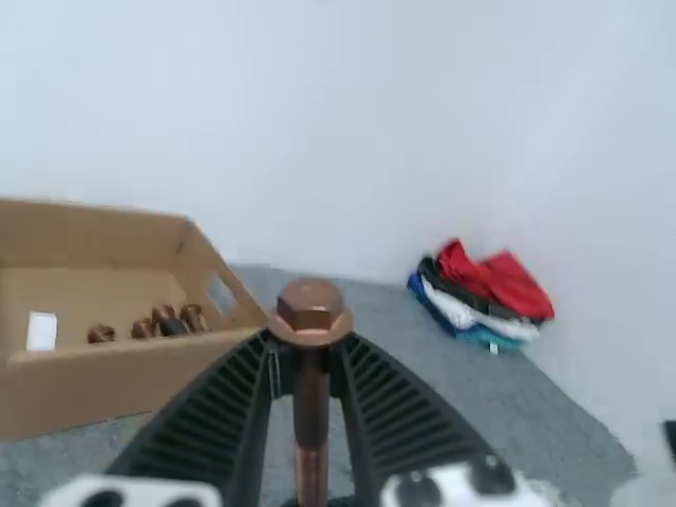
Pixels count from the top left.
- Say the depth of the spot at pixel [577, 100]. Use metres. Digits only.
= 0.762
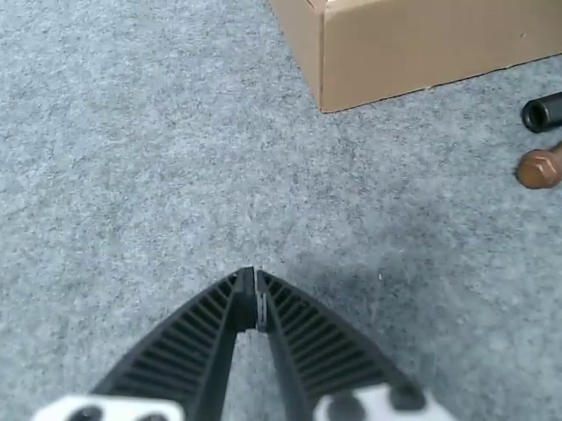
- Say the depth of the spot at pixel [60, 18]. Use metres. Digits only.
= 0.305
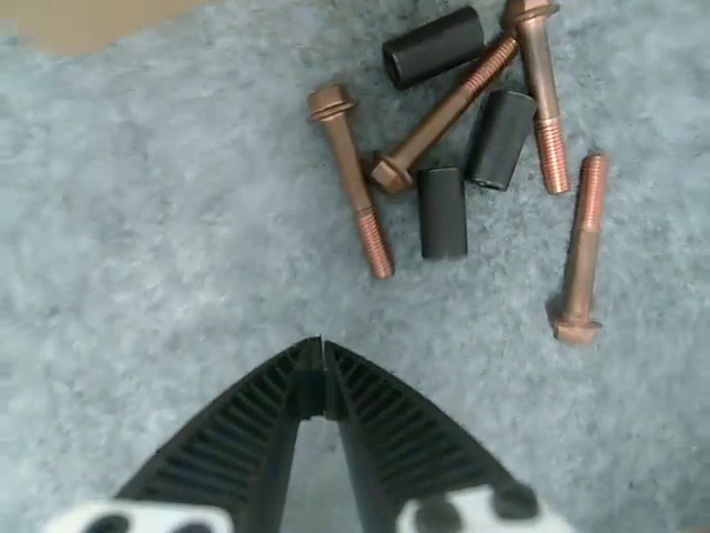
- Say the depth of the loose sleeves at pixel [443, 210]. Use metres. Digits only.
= 0.189
